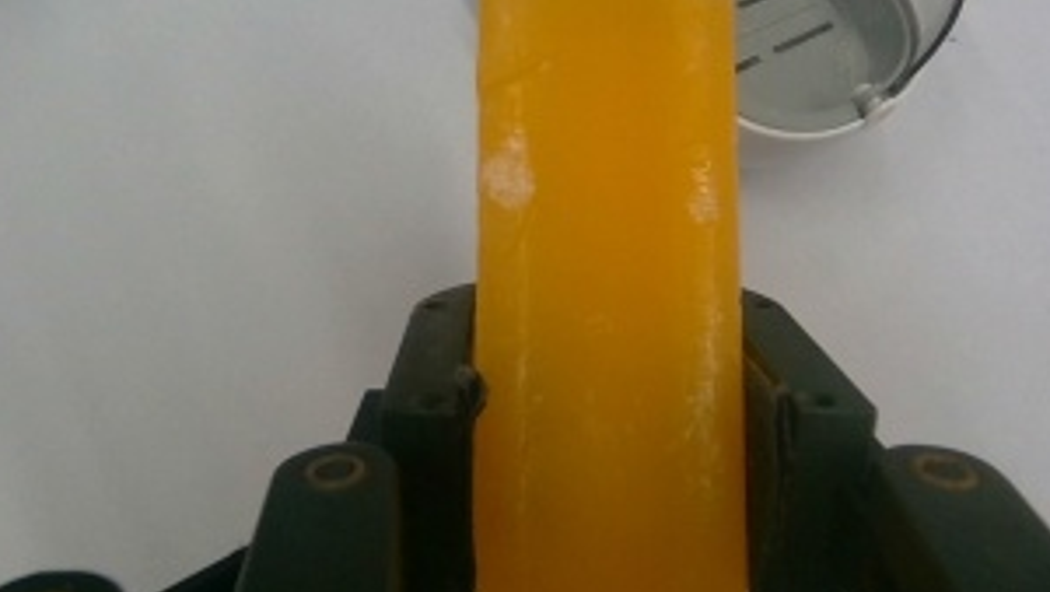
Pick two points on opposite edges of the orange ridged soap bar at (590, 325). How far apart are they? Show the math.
Physical size: about 2.9 cm
Endpoints: (477, 328), (740, 323)
Apparent size = sqrt((740 - 477)^2 + (328 - 323)^2) = 263 px
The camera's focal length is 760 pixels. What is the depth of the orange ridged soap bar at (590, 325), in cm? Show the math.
Depth = focal length * physical size / apparent size = 760 * 2.9 / 263 = 8.4 cm
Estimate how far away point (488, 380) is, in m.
0.084
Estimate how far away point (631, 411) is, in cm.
8.1
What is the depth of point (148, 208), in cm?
22.4
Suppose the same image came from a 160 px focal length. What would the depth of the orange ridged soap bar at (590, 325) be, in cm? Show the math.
Depth = focal length * physical size / apparent size = 160 * 2.9 / 263 = 1.8 cm
